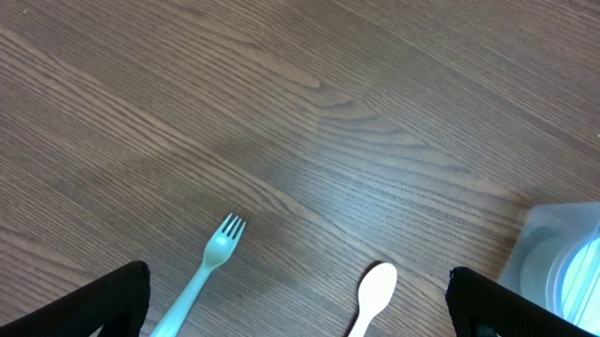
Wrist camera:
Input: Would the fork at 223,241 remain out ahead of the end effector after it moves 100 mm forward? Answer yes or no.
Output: yes
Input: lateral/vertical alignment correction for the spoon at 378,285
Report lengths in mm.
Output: 78 right, then 166 down
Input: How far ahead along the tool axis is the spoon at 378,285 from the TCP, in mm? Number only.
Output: 152
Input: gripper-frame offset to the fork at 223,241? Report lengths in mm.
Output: 75 left, then 122 down, then 165 forward
